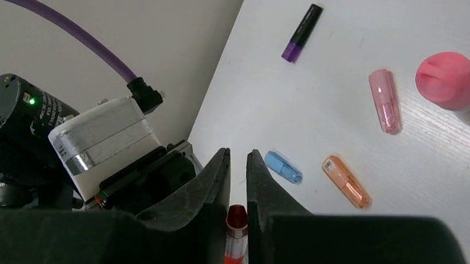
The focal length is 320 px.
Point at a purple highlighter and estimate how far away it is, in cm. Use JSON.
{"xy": [292, 51], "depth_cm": 55.9}
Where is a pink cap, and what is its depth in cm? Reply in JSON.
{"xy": [449, 80], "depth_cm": 24.0}
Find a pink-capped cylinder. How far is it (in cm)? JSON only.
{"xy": [381, 78], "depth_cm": 41.6}
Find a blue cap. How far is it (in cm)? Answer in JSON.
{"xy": [275, 162], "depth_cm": 54.2}
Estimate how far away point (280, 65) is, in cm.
59.8
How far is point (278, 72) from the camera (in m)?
0.599
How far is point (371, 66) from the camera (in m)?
0.444
